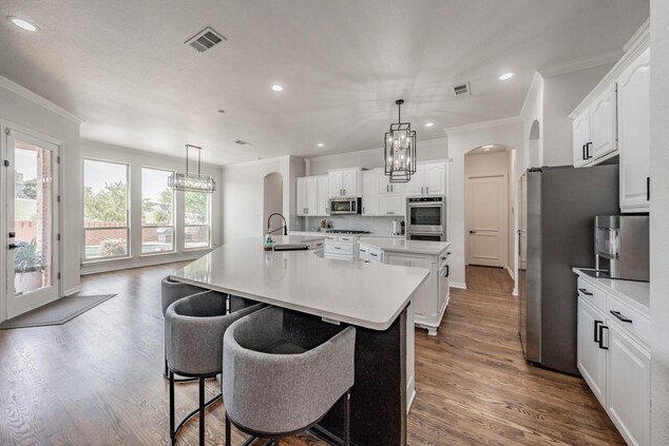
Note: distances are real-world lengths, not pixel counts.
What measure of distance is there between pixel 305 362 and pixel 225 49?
2762 mm

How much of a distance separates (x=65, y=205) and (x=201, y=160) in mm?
3620

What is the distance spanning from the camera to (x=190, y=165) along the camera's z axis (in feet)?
24.5

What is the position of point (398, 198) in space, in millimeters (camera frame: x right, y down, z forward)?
(1294, -492, 5260)

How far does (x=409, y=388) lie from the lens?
176cm

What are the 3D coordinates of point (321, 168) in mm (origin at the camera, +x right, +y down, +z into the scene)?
(-349, -1453, 6876)

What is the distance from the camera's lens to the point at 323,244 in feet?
17.1

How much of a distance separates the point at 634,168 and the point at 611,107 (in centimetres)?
57

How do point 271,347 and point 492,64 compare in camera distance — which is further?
point 492,64

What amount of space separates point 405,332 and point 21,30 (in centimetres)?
382

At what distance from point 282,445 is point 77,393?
5.27 ft

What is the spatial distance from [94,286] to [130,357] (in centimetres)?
339

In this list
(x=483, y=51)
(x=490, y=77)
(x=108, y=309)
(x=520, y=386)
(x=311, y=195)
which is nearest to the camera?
(x=520, y=386)

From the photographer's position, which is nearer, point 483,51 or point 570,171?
point 570,171

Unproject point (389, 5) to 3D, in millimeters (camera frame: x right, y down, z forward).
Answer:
(410, -1608, 1920)

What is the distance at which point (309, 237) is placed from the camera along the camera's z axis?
4.65 metres

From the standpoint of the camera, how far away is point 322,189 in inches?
249

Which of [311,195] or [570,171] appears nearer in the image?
[570,171]

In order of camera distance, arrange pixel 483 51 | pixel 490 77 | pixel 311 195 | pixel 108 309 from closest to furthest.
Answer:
pixel 483 51 < pixel 490 77 < pixel 108 309 < pixel 311 195

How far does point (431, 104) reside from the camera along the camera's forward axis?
11.9 ft

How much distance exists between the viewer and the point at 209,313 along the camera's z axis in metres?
1.64

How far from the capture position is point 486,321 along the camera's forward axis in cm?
315

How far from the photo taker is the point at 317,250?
16.0 ft
